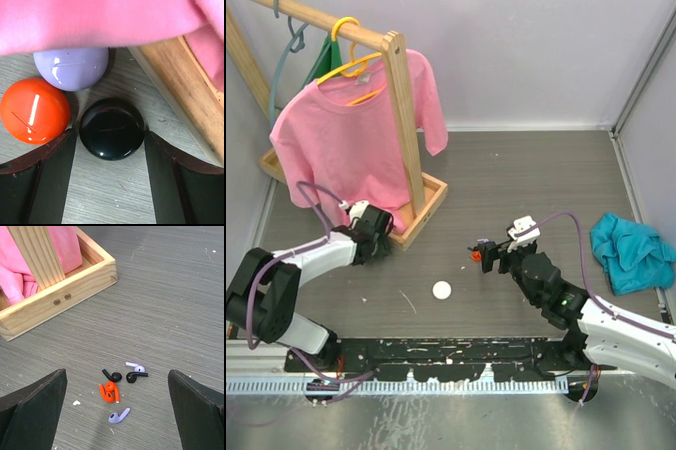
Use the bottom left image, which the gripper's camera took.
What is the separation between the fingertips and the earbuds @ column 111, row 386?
approx. 13.7 centimeters
